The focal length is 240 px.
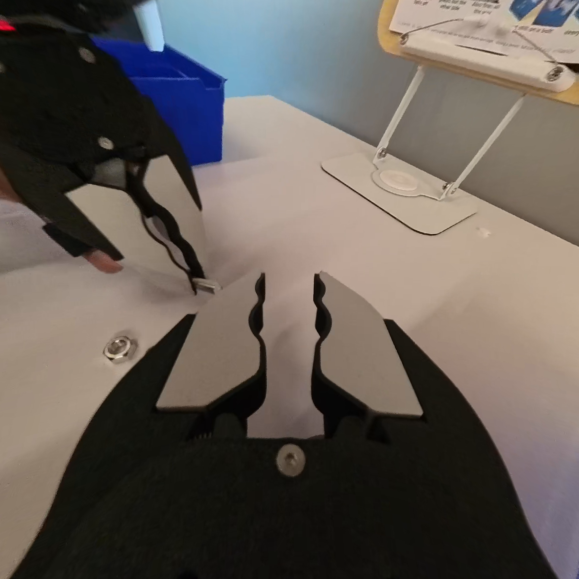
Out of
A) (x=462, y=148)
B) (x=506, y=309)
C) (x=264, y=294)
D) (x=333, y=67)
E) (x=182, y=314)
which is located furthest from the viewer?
(x=333, y=67)

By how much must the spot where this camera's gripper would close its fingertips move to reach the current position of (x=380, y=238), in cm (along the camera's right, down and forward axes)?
(11.3, -5.3, 15.7)

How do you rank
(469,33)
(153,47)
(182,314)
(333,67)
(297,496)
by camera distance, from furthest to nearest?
1. (153,47)
2. (333,67)
3. (469,33)
4. (182,314)
5. (297,496)

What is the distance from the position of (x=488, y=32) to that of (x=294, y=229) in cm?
32.2

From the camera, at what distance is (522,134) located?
347mm

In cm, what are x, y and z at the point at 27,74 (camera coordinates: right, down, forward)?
(-11.9, -9.7, 11.0)

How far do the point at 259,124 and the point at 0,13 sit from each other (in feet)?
1.575

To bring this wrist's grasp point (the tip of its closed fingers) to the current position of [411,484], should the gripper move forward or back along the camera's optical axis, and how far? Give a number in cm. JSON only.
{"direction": "back", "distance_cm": 9.8}

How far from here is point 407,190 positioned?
0.374 m

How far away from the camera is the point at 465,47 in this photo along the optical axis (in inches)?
11.91

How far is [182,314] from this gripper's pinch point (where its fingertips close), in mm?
107

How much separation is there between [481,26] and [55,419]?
0.550 metres

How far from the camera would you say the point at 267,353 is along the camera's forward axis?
7.33 inches

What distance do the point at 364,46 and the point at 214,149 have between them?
36.5 cm

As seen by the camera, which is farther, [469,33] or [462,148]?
[462,148]

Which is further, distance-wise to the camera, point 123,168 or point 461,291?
point 461,291

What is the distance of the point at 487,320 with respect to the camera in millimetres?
237

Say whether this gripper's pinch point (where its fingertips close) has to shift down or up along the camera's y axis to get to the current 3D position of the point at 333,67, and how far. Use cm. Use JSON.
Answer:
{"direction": "up", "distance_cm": 45.4}

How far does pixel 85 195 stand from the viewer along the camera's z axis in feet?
0.434

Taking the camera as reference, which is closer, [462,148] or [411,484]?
[411,484]

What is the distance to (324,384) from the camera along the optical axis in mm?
69

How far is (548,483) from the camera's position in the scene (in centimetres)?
15.4

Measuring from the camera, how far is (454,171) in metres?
0.427

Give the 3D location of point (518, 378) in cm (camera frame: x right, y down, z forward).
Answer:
(18.9, 7.4, 20.0)

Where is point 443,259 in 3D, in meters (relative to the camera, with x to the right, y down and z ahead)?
(0.183, -0.035, 0.289)

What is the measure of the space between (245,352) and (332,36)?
2.210ft

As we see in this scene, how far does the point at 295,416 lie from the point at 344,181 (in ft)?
1.123
